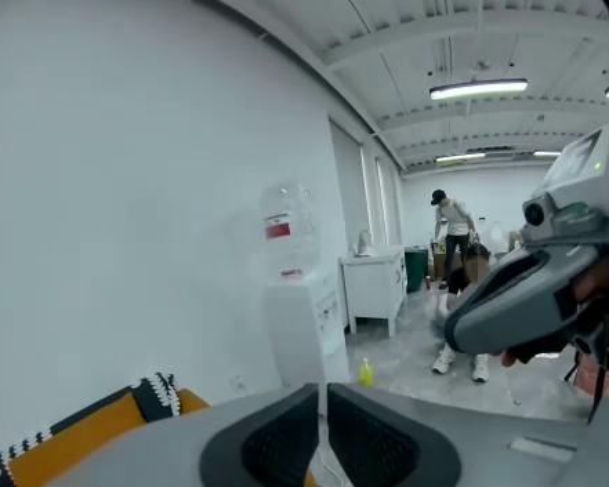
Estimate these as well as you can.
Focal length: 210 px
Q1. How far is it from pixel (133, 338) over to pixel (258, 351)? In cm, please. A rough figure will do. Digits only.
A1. 63

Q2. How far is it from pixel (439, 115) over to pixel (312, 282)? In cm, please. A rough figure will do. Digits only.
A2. 424

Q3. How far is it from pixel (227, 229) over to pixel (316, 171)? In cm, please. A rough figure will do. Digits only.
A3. 109

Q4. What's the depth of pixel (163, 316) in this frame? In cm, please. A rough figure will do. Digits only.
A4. 68

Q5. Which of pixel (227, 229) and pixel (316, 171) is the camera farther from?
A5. pixel (316, 171)

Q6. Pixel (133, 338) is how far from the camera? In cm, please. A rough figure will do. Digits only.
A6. 57

